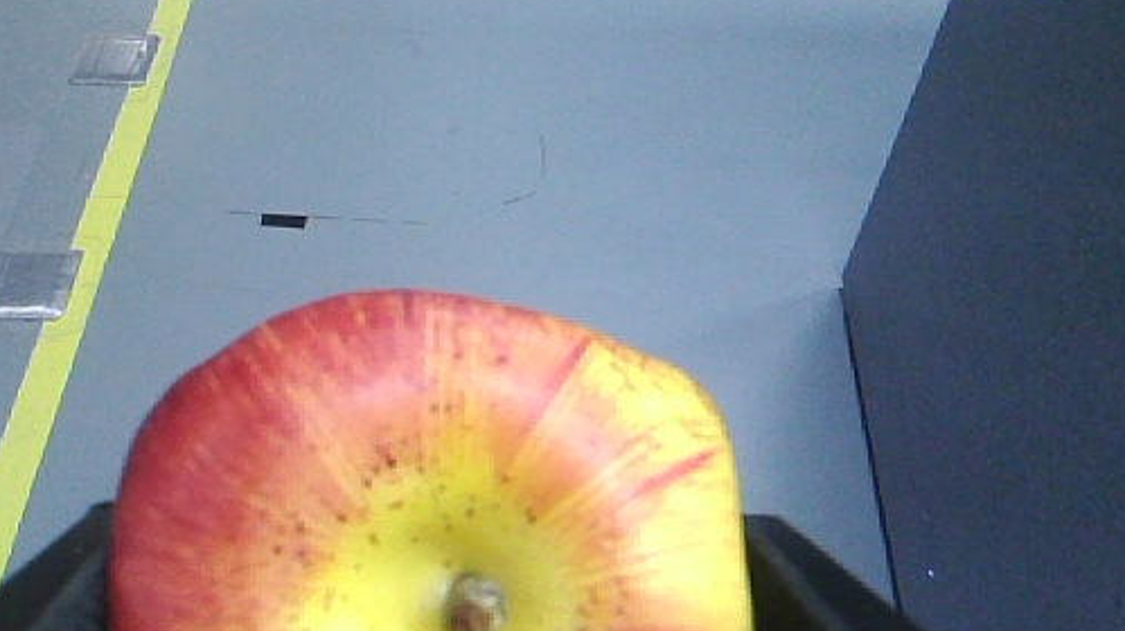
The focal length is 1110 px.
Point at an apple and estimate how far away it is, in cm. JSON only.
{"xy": [433, 607], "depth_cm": 11.1}
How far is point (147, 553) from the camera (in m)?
0.11
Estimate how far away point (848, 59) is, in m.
1.64
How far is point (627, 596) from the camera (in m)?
0.10
